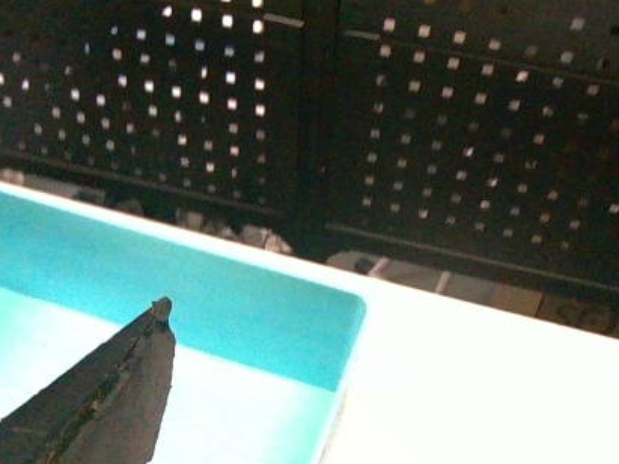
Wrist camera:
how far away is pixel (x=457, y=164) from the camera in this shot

71.7 centimeters.

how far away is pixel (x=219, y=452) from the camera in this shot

38.8 centimeters.

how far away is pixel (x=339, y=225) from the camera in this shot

83.8 centimeters.

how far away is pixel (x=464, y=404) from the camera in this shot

41.5 centimeters.

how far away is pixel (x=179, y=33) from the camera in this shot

70.9 centimeters.

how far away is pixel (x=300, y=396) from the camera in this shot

41.4 centimeters.

